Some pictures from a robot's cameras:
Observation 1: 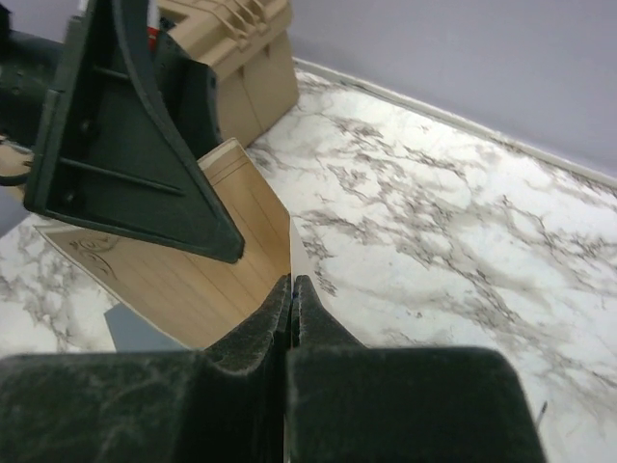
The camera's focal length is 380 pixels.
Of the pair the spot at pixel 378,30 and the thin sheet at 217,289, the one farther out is the spot at pixel 378,30.
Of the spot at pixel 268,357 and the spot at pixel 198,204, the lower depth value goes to the spot at pixel 268,357.
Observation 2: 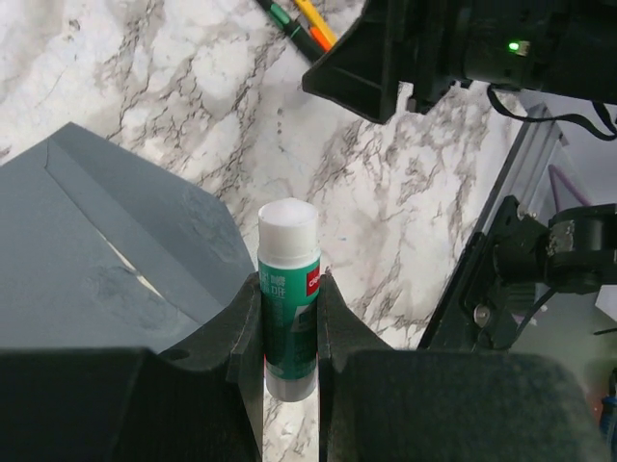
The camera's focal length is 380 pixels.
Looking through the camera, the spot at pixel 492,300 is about 47.5 cm away.
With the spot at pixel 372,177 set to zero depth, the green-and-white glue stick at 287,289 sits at -29.5 cm.
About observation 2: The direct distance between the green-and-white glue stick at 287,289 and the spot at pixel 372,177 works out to 31.3 cm.
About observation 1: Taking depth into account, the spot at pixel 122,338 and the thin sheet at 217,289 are 38.0 cm apart.
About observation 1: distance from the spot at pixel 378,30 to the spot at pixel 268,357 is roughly 63.9 cm
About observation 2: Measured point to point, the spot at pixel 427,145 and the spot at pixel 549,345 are 35.3 cm apart.
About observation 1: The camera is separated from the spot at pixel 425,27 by 53.6 cm.
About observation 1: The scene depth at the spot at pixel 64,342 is 52.6 cm.
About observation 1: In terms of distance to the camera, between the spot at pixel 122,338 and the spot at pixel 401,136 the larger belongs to the spot at pixel 401,136.
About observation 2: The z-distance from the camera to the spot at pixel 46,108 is 25.1 cm.
